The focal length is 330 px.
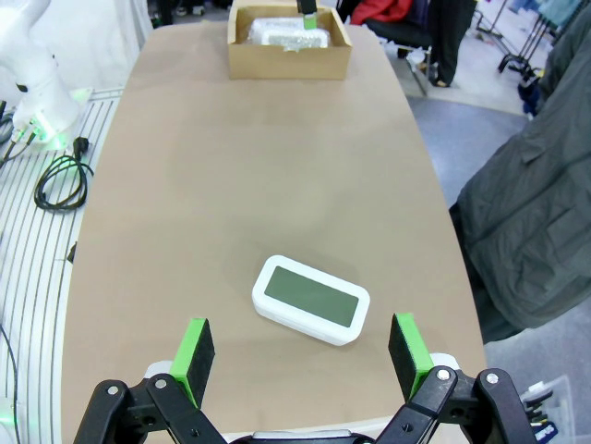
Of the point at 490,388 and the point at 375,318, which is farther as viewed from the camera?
the point at 375,318

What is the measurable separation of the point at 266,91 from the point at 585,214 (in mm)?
610

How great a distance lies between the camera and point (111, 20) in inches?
53.16

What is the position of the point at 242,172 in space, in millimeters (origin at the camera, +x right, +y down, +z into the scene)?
(-85, -88, 525)

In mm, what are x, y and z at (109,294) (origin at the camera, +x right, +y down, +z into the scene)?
(-257, 92, 411)

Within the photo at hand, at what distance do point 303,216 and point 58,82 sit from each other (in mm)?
694

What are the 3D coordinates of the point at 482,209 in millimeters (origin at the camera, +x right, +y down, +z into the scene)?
(363, -36, 584)

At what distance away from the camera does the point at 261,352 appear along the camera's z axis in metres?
0.397

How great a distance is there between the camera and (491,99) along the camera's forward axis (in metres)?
2.285

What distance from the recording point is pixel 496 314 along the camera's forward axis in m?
0.604

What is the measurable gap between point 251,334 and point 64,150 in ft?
2.176

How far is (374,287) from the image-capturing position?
452 millimetres

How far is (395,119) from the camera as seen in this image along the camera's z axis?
2.035 ft

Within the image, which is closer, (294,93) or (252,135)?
(252,135)

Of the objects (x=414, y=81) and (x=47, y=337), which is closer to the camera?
(x=47, y=337)

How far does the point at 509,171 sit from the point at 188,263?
56.6 centimetres

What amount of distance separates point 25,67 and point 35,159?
247 millimetres

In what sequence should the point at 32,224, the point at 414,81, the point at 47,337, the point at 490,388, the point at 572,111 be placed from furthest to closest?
1. the point at 414,81
2. the point at 32,224
3. the point at 47,337
4. the point at 572,111
5. the point at 490,388

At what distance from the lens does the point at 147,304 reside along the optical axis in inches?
16.17

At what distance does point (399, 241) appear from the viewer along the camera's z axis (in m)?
0.491

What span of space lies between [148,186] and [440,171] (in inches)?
67.55

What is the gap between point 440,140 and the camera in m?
1.942

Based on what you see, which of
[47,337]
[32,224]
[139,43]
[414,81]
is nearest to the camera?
[47,337]
